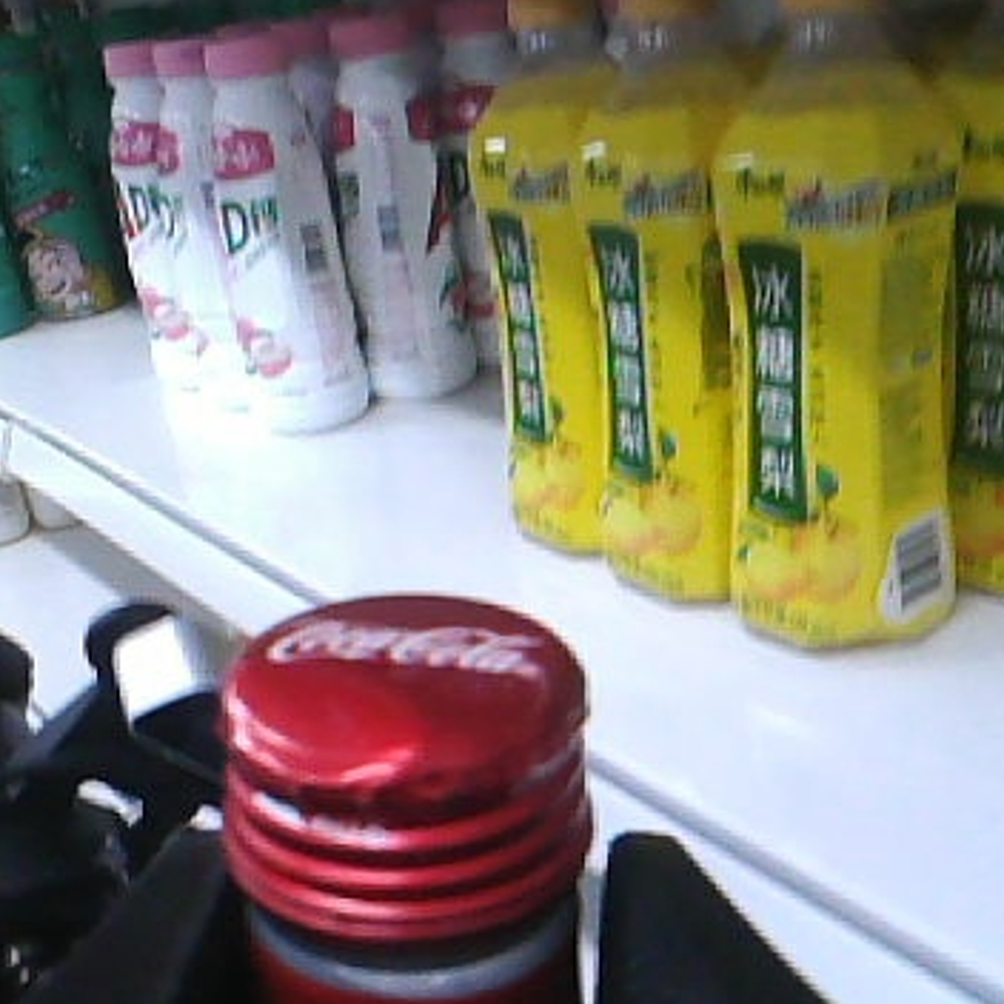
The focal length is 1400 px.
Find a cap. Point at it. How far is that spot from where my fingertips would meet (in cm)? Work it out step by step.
Where the fingertips would meet: pixel (435, 932), depth ~ 12.0 cm
Cap: pixel (409, 797), depth ~ 9.1 cm
Ahead = object depth - fingertip depth = 9.1 - 12.0 = -2.9 cm
Right of the fingertips ~ -0.2 cm
Down from the fingertips ~ -1.6 cm
Straight-line distance = sqrt(ahead**2 + right**2 + down**2) = sqrt((-2.9)**2 + (-0.2)**2 + (-1.6)**2) = 3.3 cm
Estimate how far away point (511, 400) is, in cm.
53.3
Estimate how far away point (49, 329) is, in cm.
101.2
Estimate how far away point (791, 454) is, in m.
0.418
